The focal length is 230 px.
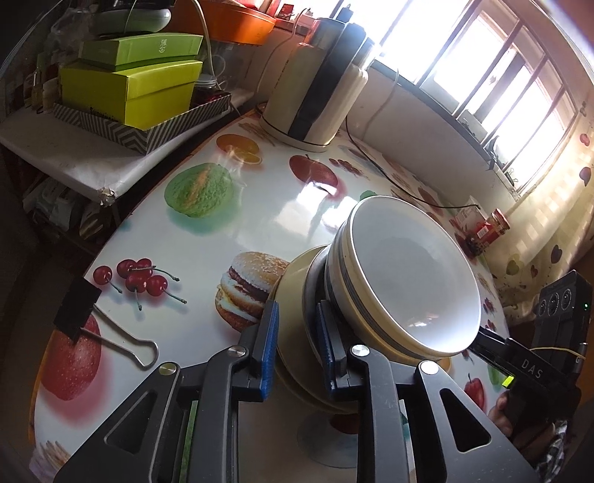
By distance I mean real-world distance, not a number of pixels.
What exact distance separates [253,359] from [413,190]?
0.560 metres

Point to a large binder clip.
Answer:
(97,327)

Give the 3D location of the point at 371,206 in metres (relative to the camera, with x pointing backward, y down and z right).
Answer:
(-0.136, -0.027, 0.048)

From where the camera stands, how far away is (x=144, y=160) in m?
0.222

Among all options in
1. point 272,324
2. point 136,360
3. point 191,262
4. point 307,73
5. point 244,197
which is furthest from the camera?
point 307,73

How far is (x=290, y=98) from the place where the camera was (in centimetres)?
30.5

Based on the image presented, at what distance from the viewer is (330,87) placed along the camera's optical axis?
0.277 meters

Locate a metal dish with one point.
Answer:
(312, 293)

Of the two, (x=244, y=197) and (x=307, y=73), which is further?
(x=307, y=73)

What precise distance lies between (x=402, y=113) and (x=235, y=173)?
49.4 centimetres

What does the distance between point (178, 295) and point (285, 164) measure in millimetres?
238

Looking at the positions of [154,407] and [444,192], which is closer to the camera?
[154,407]

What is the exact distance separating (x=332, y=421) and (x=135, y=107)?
1.310 ft

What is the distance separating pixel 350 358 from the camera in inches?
2.91

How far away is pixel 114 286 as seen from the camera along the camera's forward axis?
5.37 inches

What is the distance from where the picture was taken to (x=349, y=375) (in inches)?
2.70

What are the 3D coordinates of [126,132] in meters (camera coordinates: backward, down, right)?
(-0.200, -0.146, -0.212)

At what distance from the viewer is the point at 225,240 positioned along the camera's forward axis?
8.07 inches

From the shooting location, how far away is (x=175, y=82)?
0.228 metres
